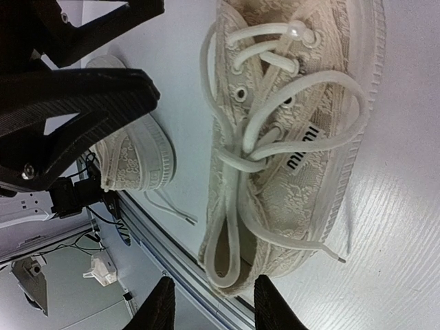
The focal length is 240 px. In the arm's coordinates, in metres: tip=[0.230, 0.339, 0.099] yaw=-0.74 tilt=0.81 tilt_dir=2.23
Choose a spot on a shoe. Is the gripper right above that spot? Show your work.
Shoe: pixel (302, 172)
Where the gripper would land: (266, 248)
Error right in the picture ≈ 0.008 m
Error up in the picture ≈ 0.041 m
Picture right, in the arm's axes = (cos(yaw), sin(yaw)) = (cos(-0.74), sin(-0.74)) = (0.738, -0.674)
Picture up, in the arm's axes = (-sin(yaw), cos(yaw)) = (0.674, 0.738)
Move = error right · picture right + error up · picture up = 0.008 · (0.738, -0.674) + 0.041 · (0.674, 0.738) = (0.034, 0.025) m
New position = tip + move = (0.230, 0.339) + (0.034, 0.025) = (0.264, 0.364) m
Length of the move = √(0.034² + 0.025²) = 0.042 m
Lined up (within 0.02 m)? 0.042 ≥ 0.02, so no
